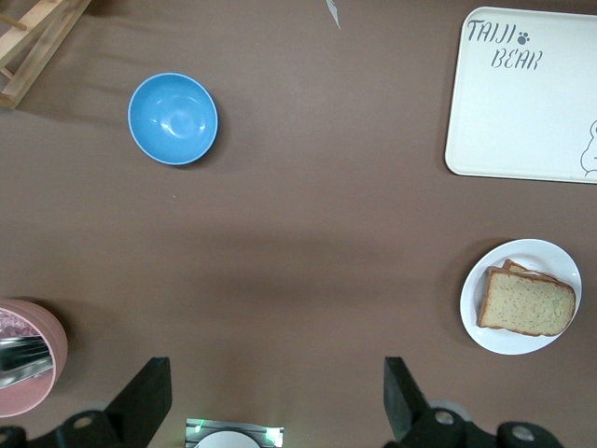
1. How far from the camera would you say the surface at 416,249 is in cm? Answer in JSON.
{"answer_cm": 65.4}
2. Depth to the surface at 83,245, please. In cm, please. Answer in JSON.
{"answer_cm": 63.2}
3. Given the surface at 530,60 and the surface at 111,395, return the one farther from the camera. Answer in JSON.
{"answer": "surface at 111,395"}
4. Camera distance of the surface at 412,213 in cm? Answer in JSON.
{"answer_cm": 64.0}
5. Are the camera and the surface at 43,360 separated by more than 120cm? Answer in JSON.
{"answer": false}
